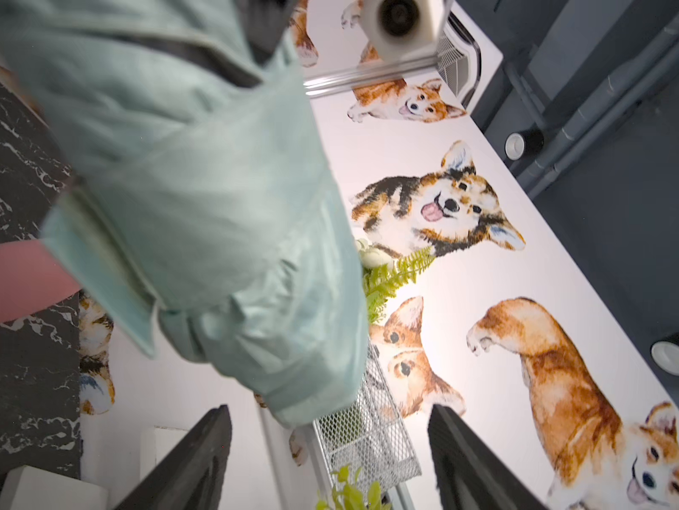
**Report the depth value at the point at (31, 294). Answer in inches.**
Roughly 12.4 inches from the viewpoint.

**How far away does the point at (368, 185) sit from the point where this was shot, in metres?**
I'd say 0.677 metres.

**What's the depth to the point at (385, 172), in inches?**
Its depth is about 27.4 inches.

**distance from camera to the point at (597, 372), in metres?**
The depth is 0.560 metres.

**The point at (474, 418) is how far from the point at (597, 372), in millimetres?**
Straight line: 271 millimetres.

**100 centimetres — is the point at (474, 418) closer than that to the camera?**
yes

